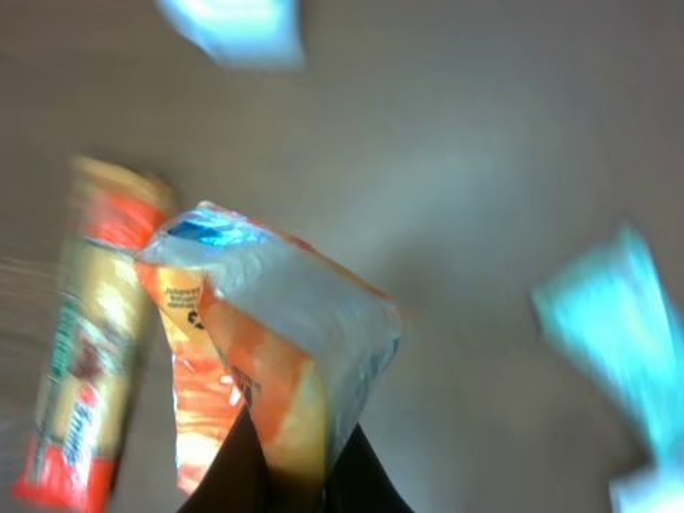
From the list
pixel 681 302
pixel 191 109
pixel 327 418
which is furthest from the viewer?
pixel 191 109

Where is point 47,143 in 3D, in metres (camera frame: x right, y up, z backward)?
(-0.293, 0.113, -0.435)

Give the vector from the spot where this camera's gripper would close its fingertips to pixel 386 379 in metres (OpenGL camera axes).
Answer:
(0.044, -0.067, -0.290)

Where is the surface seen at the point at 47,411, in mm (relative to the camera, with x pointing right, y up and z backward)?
(-264, -139, -393)

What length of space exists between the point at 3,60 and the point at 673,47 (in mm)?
602

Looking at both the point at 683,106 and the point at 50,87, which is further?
the point at 50,87

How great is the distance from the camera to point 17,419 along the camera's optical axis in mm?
434

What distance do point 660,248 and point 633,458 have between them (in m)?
0.157

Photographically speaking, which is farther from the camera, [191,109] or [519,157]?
[191,109]

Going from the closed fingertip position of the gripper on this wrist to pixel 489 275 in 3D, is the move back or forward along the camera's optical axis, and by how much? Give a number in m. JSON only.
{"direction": "forward", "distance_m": 0.281}

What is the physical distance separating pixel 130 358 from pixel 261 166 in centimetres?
20.9

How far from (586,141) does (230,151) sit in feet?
0.952

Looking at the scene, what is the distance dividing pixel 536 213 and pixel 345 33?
0.714 ft

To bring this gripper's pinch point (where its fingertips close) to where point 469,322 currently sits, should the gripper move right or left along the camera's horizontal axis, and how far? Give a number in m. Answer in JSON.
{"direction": "right", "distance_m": 0.108}

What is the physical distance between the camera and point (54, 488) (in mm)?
388

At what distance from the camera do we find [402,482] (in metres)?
0.381

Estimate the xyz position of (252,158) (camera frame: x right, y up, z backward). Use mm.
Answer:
(-79, 87, -405)

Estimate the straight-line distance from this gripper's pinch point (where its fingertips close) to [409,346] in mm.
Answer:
297

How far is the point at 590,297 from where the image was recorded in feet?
1.198

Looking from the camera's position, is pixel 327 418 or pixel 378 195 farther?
pixel 378 195

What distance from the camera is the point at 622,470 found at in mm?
359

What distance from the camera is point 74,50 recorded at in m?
0.433

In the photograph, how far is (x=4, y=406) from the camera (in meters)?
0.436

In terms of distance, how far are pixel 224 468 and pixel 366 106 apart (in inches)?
14.40

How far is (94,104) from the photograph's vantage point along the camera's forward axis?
1.405 feet

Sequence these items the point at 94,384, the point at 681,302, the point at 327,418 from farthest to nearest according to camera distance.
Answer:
the point at 94,384 → the point at 681,302 → the point at 327,418

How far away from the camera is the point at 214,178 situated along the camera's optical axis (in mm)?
409
